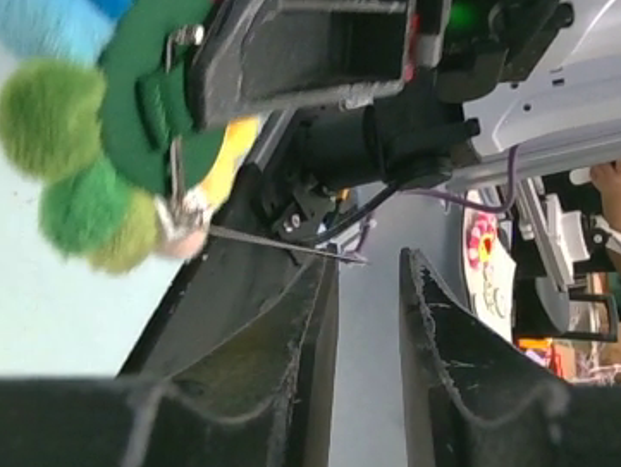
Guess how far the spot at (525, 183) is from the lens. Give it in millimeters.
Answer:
1378 mm
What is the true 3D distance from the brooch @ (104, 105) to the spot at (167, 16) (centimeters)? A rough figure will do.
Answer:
2 cm
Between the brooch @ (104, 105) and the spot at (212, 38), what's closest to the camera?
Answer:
The brooch @ (104, 105)
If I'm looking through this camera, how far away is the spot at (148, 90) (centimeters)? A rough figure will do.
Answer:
12 cm
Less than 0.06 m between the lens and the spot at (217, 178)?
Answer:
No
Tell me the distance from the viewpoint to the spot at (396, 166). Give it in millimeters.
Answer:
498 mm
